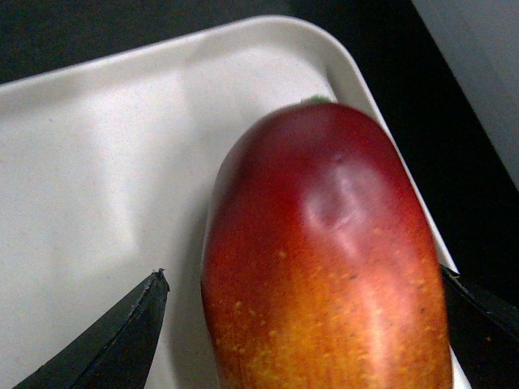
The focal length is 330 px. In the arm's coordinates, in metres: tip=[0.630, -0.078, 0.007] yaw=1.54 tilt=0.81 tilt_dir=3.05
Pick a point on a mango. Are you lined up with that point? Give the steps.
Mango: at (324, 259)
Going straight down, the gripper lands at: (294, 275)
Offset right in the image ≈ 0.002 m
Offset up in the image ≈ 0.001 m
Image right, in the arm's axes = (cos(yaw), sin(yaw)) = (cos(1.54), sin(1.54)) = (0.031, 1.000)
Image up, in the arm's axes = (-sin(yaw), cos(yaw)) = (-1.000, 0.031)
Move = offset right * image right + offset up * image up = 0.002 * (0.031, 1.000) + 0.001 * (-1.000, 0.031) = (-0.001, 0.002) m
Target = tip + move = (0.630, -0.078) + (-0.001, 0.002) = (0.629, -0.076) m
Distance to move = sqrt((-0.001)^2 + 0.002^2) = 0.002 m
Lined up (within 0.02 m)? 0.002 < 0.02, so yes
